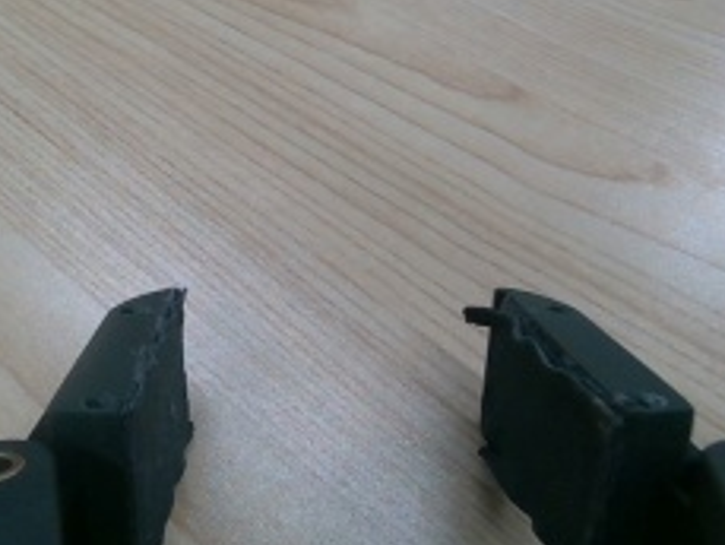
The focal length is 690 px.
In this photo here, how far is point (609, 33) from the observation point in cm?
17.0

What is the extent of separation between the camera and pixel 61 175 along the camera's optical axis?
5.21 inches

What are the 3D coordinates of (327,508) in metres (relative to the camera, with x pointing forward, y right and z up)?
(0.102, -0.005, -0.035)

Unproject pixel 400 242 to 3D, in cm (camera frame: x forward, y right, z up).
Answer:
(13.1, 0.7, 0.6)

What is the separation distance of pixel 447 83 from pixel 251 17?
0.049 meters

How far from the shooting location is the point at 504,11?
17.2cm

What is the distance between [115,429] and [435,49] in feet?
0.418

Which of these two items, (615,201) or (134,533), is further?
(615,201)

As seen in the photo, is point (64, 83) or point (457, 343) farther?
point (64, 83)

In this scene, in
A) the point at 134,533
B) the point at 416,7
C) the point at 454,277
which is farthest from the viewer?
the point at 416,7

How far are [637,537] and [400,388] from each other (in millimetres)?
48

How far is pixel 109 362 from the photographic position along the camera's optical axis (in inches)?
2.67

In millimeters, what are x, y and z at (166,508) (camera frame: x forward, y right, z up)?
(74, -22, -27)

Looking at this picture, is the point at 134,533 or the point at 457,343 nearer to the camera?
the point at 134,533

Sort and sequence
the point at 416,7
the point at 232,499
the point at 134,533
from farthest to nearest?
the point at 416,7 → the point at 232,499 → the point at 134,533

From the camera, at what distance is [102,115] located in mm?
142

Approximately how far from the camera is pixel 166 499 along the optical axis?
0.074 m

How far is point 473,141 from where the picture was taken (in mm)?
147

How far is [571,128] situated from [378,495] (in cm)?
8.9

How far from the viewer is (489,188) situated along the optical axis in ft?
0.459

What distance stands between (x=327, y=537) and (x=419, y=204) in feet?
0.216

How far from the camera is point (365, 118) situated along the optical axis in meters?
0.148

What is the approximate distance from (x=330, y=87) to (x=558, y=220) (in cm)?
5.6
